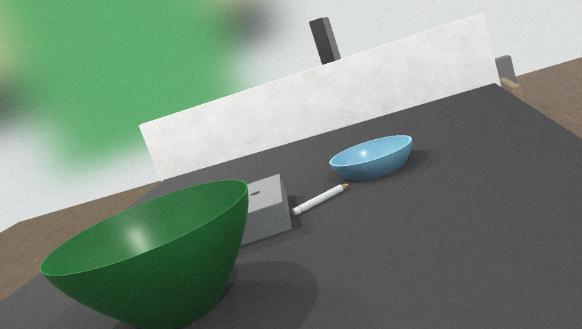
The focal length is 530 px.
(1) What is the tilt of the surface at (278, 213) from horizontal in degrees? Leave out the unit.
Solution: 90
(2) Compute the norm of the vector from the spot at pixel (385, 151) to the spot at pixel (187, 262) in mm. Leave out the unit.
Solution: 511
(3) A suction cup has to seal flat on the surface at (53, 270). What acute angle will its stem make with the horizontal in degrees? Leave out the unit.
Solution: 18
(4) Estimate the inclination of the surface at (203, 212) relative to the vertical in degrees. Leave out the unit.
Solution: 30
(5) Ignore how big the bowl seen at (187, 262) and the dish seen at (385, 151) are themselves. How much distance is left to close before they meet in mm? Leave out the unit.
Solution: 241
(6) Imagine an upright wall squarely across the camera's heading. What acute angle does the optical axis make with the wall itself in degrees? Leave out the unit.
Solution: 78
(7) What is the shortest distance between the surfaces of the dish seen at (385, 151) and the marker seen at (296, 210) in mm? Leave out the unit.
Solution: 16
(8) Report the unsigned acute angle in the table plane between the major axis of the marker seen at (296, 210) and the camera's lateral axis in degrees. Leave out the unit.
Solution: 32
